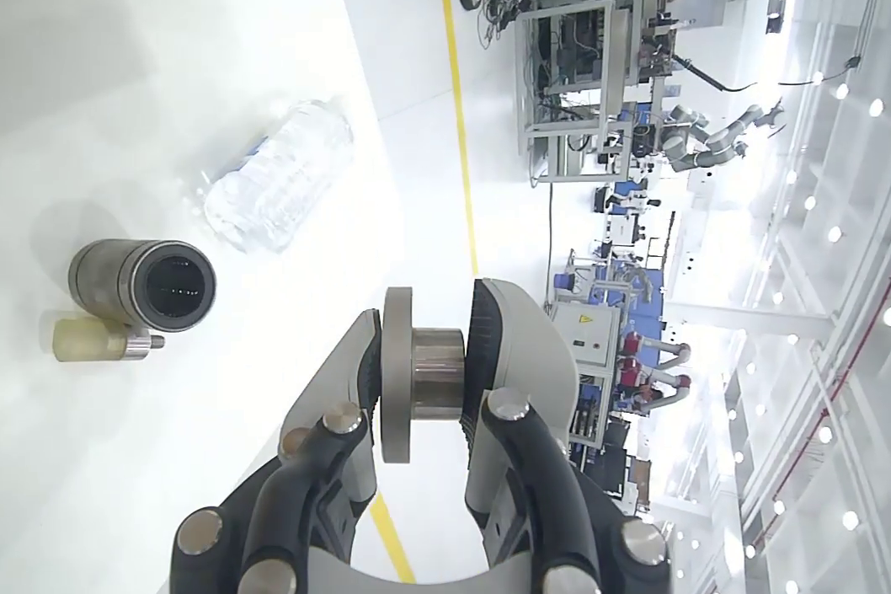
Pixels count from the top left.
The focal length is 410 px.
breadth of the dark metal cylinder @ (162, 286) (m) ... 0.046
the dark metal cylinder @ (162, 286) major axis length (m) ... 0.082
